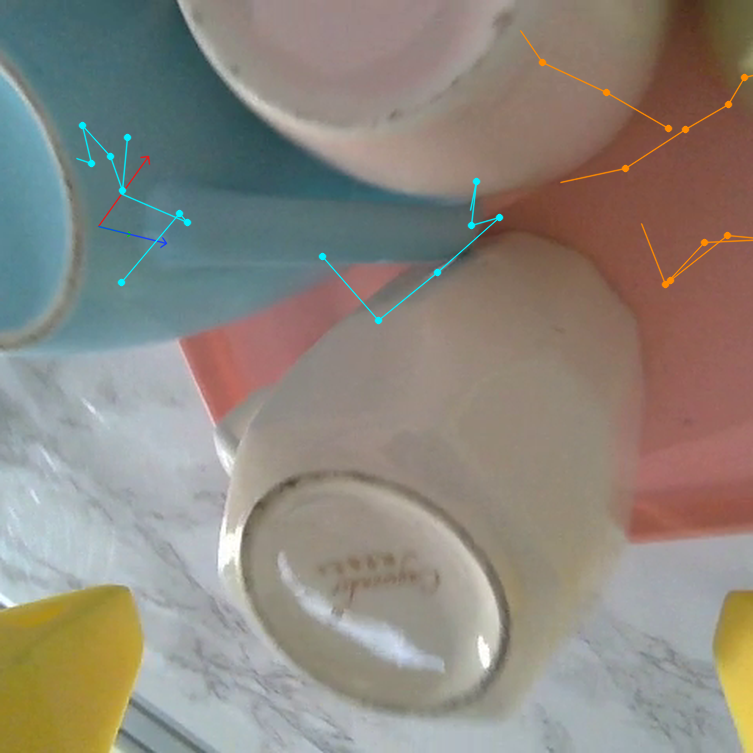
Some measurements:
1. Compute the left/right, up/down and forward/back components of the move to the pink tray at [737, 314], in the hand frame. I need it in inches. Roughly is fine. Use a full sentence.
Relative to the jaws and in their own frame, the pink tray at [737, 314] is 3 inches right, 1 inch up and 4 inches forward.
